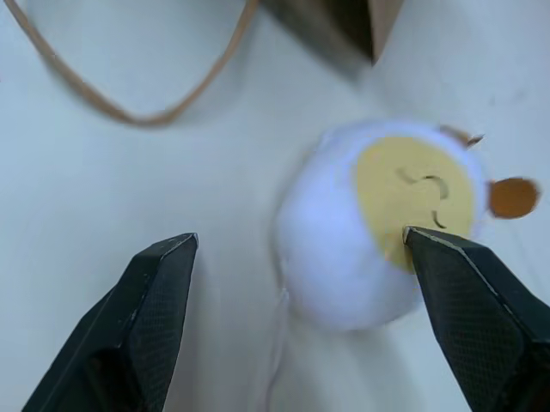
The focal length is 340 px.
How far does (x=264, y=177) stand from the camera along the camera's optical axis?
0.127 meters

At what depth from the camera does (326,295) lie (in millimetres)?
102

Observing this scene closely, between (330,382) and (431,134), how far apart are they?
94 millimetres

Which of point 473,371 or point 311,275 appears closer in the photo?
point 473,371

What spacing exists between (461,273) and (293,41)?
0.126m

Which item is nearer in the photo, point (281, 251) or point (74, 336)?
point (74, 336)

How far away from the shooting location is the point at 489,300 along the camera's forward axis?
0.213ft

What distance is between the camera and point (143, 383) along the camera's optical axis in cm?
6.3

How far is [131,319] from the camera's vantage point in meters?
0.061

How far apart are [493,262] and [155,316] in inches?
2.80

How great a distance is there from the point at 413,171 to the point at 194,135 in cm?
7.7

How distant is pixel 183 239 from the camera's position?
92 mm

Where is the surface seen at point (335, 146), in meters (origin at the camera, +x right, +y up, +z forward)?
(0.022, 0.021, 0.118)

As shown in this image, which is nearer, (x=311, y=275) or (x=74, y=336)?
(x=74, y=336)

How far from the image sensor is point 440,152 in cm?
11.8

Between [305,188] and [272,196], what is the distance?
0.72 inches

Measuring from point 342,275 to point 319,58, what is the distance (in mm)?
108

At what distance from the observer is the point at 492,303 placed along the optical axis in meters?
0.064

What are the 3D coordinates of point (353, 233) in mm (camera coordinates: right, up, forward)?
(24, -8, 101)

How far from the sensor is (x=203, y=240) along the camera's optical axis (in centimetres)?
11.2

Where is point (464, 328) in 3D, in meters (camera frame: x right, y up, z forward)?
(0.042, -0.027, 0.073)
